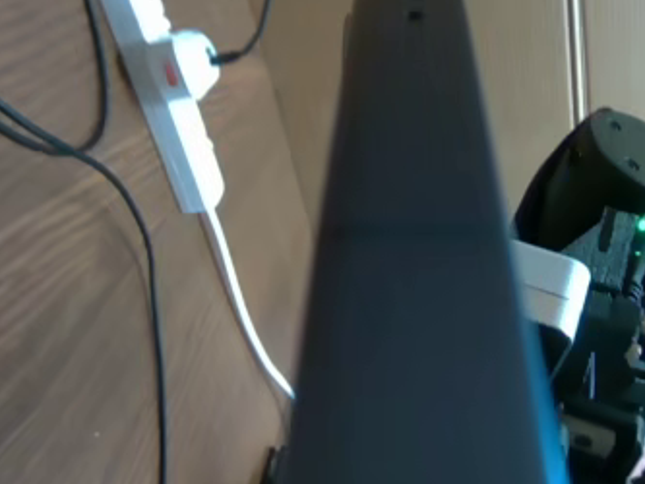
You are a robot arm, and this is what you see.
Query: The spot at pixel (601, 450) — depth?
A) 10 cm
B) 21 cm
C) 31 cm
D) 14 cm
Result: B
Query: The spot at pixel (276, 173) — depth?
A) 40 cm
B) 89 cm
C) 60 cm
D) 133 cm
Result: B
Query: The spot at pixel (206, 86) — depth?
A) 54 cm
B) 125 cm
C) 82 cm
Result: A
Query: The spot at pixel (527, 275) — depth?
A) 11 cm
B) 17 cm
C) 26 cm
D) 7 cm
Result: B
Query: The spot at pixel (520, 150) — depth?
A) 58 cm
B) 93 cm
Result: B
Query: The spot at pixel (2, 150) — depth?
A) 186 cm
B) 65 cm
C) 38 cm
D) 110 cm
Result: C
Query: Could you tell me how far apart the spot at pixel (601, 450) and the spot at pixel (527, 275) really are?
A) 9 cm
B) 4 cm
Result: A
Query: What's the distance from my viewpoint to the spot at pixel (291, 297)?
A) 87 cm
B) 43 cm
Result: A
